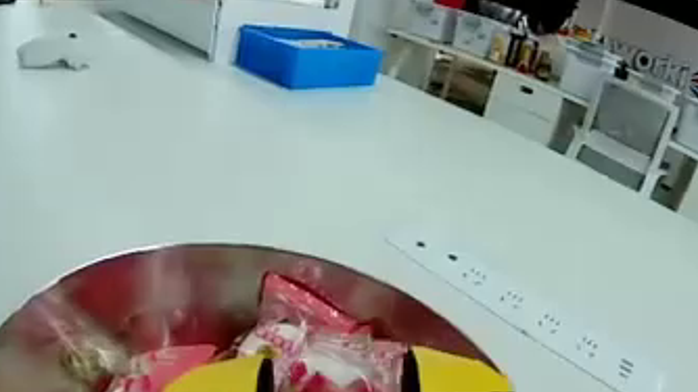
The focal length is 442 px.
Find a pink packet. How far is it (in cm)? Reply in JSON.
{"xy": [345, 361], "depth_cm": 17.1}
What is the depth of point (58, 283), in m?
0.147
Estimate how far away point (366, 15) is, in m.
2.763
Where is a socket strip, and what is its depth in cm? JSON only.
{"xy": [527, 313], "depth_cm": 33.3}
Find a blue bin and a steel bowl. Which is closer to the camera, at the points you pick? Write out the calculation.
Blue bin: pixel (307, 55), depth ~ 81.7 cm
Steel bowl: pixel (36, 353), depth ~ 12.8 cm
Comparison: 12.8 < 81.7
Closer: steel bowl
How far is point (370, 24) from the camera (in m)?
2.832
